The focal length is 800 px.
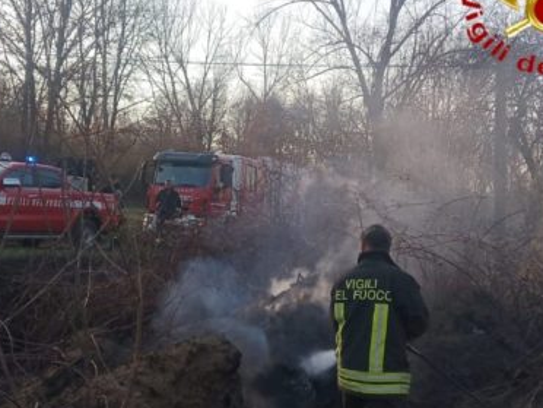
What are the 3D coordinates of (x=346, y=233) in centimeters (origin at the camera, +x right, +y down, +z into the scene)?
(91, 36, 982)

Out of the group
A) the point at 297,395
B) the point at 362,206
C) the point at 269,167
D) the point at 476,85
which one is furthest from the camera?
the point at 476,85

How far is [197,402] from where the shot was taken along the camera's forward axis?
19.7ft

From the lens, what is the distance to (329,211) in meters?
10.5

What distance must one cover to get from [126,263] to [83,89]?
2326 mm

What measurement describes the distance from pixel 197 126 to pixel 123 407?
12.3 m

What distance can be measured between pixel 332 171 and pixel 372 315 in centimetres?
714

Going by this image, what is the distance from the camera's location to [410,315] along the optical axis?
5.31m

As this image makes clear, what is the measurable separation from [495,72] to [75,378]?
13.1 metres

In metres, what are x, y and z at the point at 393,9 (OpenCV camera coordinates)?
(3.79, -6.07, 25.51)

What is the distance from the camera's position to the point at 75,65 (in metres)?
6.87

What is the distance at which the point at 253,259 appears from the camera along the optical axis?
10.6m

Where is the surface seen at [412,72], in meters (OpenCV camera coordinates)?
(3.76, -3.52, 21.85)

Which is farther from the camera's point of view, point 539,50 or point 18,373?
point 539,50

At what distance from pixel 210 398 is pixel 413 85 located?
50.2 ft

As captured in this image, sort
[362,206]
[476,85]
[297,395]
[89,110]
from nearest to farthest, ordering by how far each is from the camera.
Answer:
1. [89,110]
2. [297,395]
3. [362,206]
4. [476,85]

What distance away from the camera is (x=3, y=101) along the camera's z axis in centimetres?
668

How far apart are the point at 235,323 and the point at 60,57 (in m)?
3.07

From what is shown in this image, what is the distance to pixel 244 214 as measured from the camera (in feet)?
36.5

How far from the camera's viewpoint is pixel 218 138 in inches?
738

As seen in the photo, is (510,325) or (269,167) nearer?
(510,325)

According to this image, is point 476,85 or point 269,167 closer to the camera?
point 269,167

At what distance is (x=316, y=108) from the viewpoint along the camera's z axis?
1942cm
